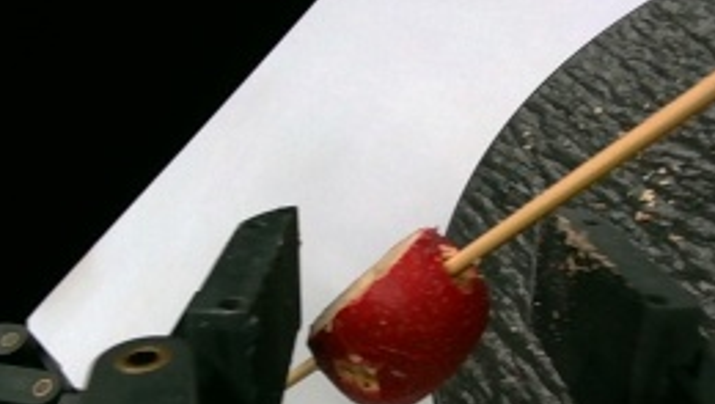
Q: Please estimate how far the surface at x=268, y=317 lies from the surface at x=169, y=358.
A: 1.7 cm
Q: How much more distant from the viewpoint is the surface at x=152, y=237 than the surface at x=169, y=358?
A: 34.6 cm
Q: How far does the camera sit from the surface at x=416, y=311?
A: 8.9 cm
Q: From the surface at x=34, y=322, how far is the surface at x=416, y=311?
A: 46.9 cm
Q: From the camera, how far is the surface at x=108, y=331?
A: 37.3 cm
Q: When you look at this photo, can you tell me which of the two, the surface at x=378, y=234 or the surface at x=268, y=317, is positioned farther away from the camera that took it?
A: The surface at x=378, y=234
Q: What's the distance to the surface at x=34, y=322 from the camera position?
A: 47.1 cm
